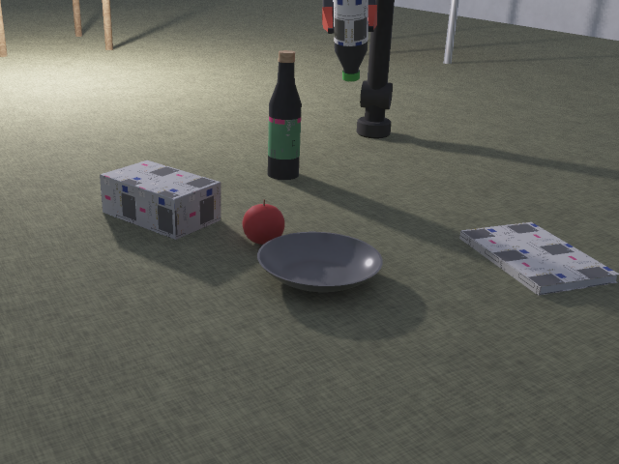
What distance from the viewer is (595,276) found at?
0.949m

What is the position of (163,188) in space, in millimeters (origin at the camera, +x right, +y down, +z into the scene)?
(-220, -65, 1041)

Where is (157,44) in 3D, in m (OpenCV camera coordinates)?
(-0.601, -0.738, 2.716)

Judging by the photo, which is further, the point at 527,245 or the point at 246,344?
the point at 527,245

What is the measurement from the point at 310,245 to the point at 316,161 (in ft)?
1.457

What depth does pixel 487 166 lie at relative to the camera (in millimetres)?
1426

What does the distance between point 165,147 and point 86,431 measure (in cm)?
90.9

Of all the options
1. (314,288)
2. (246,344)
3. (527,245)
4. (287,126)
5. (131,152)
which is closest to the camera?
(246,344)

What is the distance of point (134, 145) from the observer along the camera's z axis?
1.464m

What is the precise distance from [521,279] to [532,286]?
0.88 inches

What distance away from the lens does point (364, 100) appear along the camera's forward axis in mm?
1566

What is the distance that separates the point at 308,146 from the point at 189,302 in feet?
2.355

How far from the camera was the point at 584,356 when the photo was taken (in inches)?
31.19

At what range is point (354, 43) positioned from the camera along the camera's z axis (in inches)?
44.74

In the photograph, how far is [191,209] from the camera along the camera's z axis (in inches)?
41.02

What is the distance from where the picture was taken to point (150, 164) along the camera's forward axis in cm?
114.4

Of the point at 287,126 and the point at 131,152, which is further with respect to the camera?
the point at 131,152
